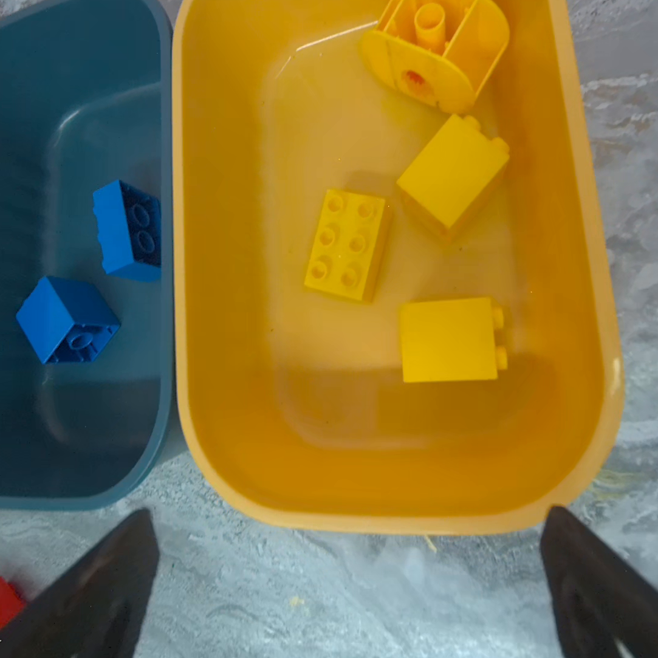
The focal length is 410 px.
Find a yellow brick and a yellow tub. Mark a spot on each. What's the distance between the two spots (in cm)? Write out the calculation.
Yellow brick: at (356, 214), depth ~ 19.9 cm
Yellow tub: at (324, 445), depth ~ 21.0 cm
Gap across the image ~ 11.0 cm
Depth gap = 21.0 - 19.9 = 1.1 cm
Total distance = sqrt(gap across the image**2 + depth gap**2) = sqrt(11.0**2 + 1.1**2) = 11.1 cm
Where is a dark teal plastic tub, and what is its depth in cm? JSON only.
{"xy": [52, 123], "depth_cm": 28.5}
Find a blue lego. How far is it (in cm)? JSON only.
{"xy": [68, 321], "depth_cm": 23.2}
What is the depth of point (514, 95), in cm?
19.7
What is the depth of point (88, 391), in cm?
26.2
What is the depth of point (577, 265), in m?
0.143
